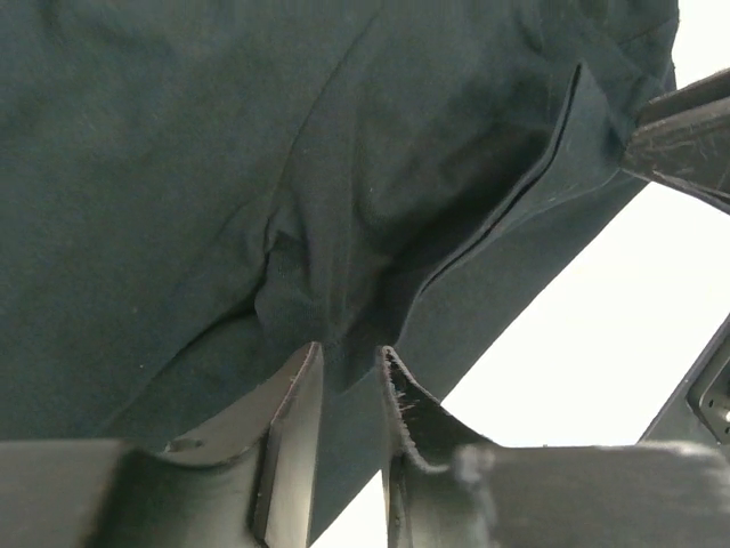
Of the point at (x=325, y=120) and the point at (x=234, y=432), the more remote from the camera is the point at (x=325, y=120).
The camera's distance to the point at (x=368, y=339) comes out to 196 mm.
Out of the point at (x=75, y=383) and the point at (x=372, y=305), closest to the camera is the point at (x=75, y=383).
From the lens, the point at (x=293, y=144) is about 172 mm away.
